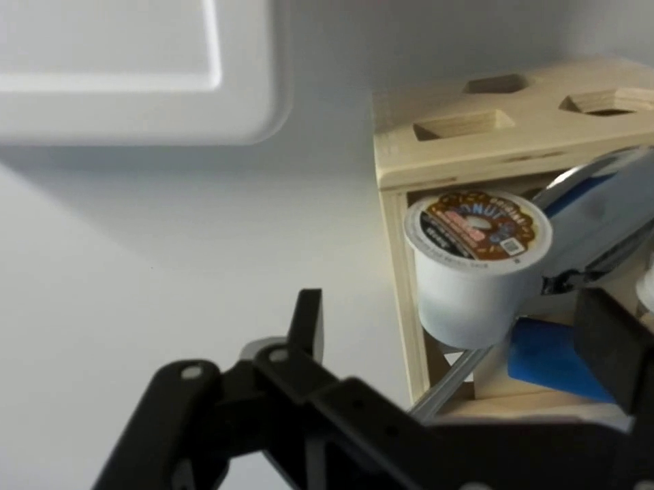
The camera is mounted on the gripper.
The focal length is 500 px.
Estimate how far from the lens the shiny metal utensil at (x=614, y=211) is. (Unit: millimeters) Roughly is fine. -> 171 mm
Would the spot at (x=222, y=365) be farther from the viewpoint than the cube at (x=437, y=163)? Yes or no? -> yes
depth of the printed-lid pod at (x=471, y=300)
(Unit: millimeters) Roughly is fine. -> 164 mm
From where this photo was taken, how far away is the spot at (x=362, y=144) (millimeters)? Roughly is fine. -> 322 mm
